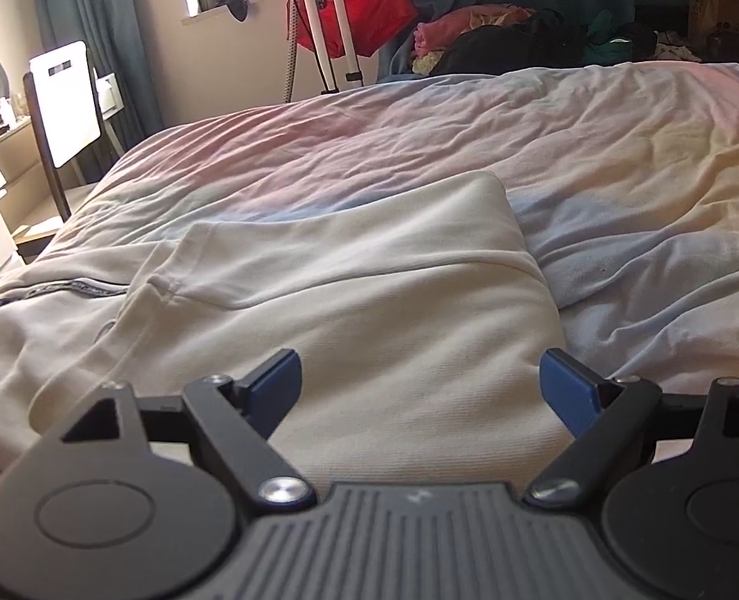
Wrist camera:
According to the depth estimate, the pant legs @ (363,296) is 24.0 centimeters from the camera.
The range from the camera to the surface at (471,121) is 54.9 centimeters.
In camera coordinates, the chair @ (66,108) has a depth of 117.3 centimeters.
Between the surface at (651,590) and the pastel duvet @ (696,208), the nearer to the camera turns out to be the surface at (651,590).
